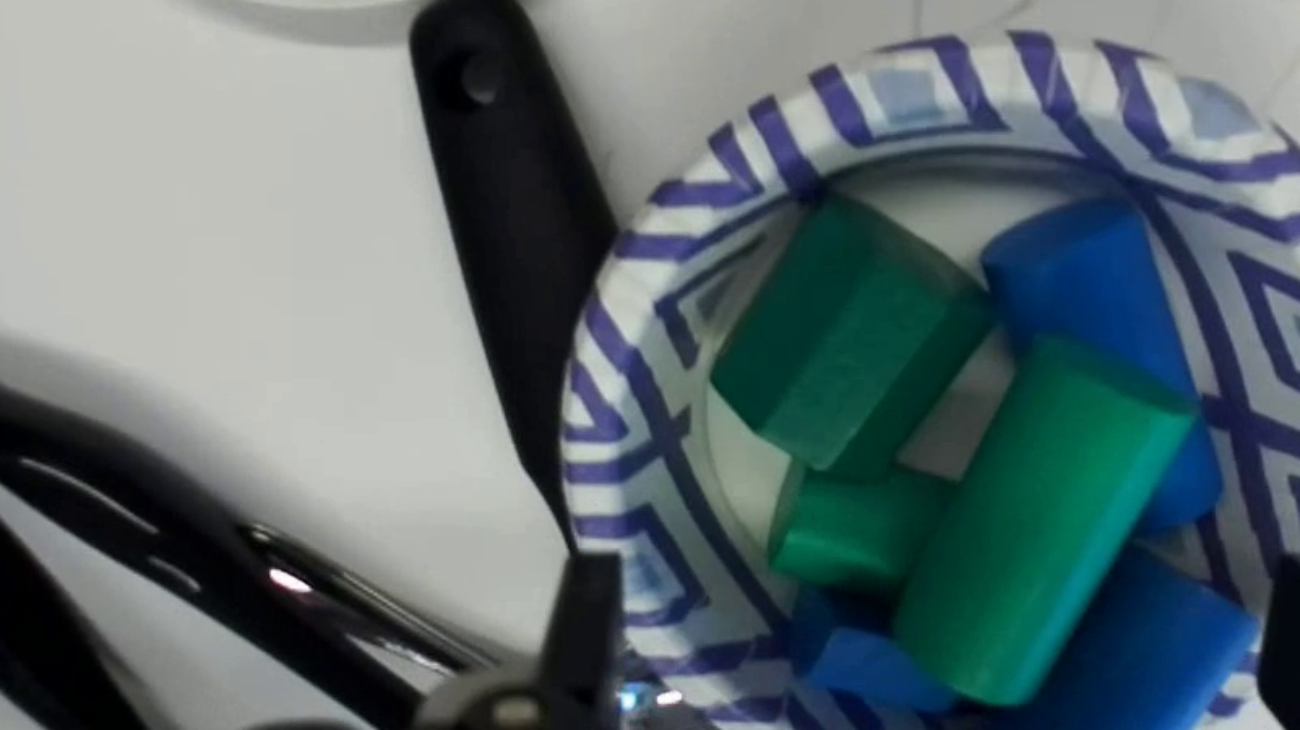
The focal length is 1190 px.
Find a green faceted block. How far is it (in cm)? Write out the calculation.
Pixel: (870, 317)
Edge pixels: (763, 285), (937, 402)
Size in pixels = √((937 - 763)² + (402 - 285)²) = 210 px
True size ≈ 3.9 cm
Distance = focal length · true size / size in pixels = 1190 · 3.9 / 210 = 22.1 cm
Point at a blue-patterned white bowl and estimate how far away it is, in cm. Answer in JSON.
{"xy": [1013, 103], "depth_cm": 19.7}
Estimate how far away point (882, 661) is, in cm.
23.2
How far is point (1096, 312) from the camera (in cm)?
21.6
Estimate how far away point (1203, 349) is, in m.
0.238
